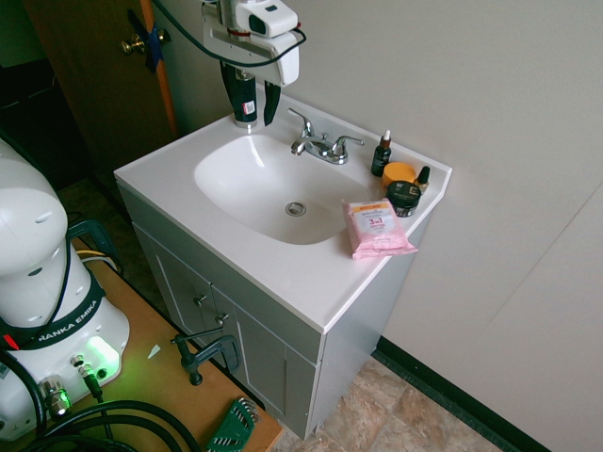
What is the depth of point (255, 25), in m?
0.56
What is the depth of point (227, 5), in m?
0.56
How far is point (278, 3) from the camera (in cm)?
57.2
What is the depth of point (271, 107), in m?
0.67
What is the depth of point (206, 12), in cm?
62.6
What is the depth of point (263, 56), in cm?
60.1
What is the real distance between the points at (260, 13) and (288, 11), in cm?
5.0
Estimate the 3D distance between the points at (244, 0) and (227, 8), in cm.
3.2
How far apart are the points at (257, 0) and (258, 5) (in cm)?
0.6
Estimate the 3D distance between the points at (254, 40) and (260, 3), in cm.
5.5
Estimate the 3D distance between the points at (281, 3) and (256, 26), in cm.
6.4
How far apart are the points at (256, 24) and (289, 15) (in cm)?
5.3
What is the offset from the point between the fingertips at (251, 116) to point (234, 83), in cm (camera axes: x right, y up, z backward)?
-2.9, 5.5, 2.4
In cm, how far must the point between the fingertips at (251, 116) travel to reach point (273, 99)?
8.0
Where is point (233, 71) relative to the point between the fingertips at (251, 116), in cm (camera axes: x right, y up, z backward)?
-2.8, 7.1, 4.1
